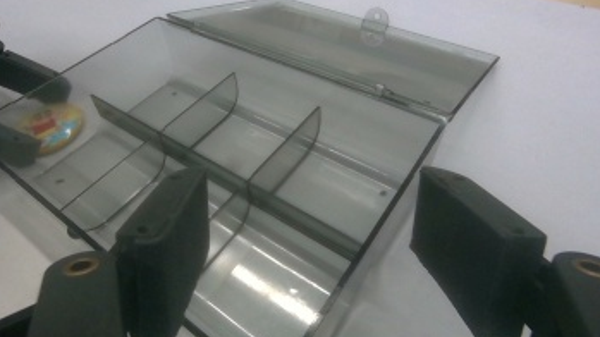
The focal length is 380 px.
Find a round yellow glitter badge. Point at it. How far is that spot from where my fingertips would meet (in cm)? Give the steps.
Where the fingertips would meet: pixel (309, 188), depth ≈ 11.2 cm
Round yellow glitter badge: pixel (54, 124), depth ≈ 20.5 cm
Ahead = object depth - fingertip depth = 20.5 - 11.2 = 9.3 cm
Right of the fingertips ≈ -13.3 cm
Down from the fingertips ≈ -3.0 cm
Straight-line distance = sqrt(ahead^2 + right^2 + down^2) = sqrt(9.3^2 + (-13.3)^2 + (-3.0)^2) = 16.5 cm
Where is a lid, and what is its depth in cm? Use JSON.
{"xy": [404, 67], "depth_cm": 25.3}
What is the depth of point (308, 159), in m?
0.203
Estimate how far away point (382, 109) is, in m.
0.170
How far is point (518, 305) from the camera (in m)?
0.065
